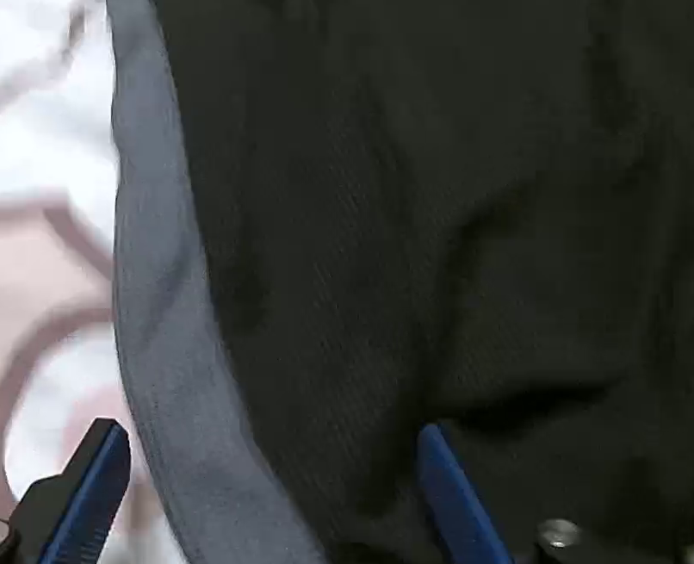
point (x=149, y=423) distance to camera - 4 inches.
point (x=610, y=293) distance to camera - 5 inches.
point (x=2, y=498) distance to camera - 4 inches.
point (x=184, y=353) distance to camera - 5 inches.
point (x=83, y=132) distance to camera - 7 inches.
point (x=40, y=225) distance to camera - 6 inches.
